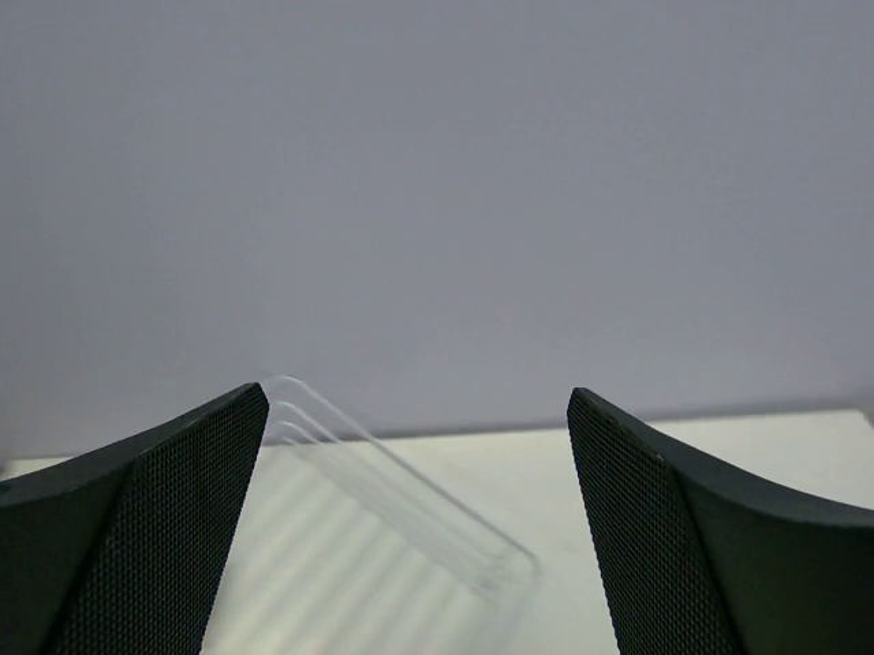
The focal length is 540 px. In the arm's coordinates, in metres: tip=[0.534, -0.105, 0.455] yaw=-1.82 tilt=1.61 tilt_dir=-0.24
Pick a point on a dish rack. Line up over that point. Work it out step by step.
Dish rack: at (359, 558)
Spot straight below the gripper: below the picture
Gap right in the picture ≈ 0.006 m
Gap up in the picture ≈ 0.097 m
Picture right, in the arm's axes = (cos(yaw), sin(yaw)) = (cos(-1.82), sin(-1.82)) = (-0.247, -0.969)
Picture up, in the arm's axes = (-sin(yaw), cos(yaw)) = (0.969, -0.247)
Move = gap right × picture right + gap up × picture up = 0.006 × (-0.247, -0.969) + 0.097 × (0.969, -0.247) = (0.093, -0.030) m
Goal = tip + move = (0.534, -0.105) + (0.093, -0.030) = (0.627, -0.135) m
Distance to move = √(0.093² + (-0.030)²) = 0.098 m
Lined up before moving (within 0.02 m)? 0.098 ≥ 0.02, so no
